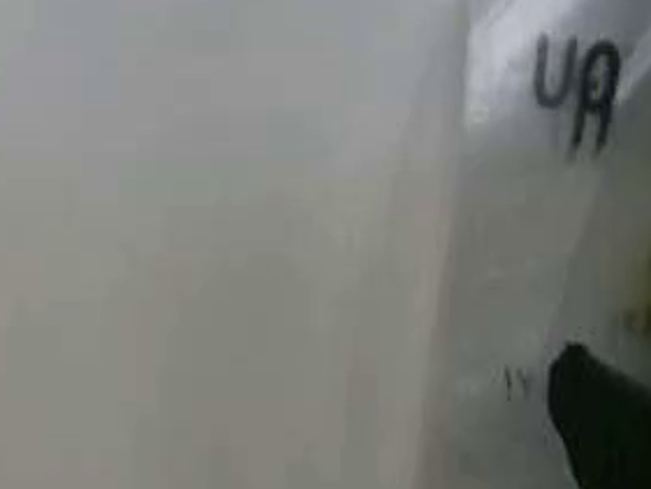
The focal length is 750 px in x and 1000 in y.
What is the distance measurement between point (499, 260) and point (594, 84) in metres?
0.090

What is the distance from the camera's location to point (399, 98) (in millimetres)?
500

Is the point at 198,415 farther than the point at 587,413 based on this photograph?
Yes

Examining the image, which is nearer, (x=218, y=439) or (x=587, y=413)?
(x=587, y=413)

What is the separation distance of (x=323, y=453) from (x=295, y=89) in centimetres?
18.7

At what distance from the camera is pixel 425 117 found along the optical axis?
50.4 centimetres

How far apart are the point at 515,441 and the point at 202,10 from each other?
275 mm

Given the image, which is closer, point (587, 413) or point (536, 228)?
point (587, 413)

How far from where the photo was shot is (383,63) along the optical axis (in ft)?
1.628

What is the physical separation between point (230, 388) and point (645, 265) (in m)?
0.264

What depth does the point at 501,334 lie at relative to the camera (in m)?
0.462

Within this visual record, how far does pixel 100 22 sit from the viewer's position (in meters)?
0.471

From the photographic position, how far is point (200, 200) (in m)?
0.494

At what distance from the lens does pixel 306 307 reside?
0.512m

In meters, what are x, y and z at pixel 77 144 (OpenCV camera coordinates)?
(-0.161, -0.049, 0.480)

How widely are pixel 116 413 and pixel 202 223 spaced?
0.118 m

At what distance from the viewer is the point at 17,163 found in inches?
18.76

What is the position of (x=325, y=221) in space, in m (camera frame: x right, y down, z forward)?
(-0.001, -0.010, 0.505)

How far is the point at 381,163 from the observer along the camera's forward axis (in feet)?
1.655

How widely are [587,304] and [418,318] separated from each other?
0.331 ft

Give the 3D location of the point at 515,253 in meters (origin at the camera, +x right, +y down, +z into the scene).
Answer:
(0.107, 0.006, 0.459)
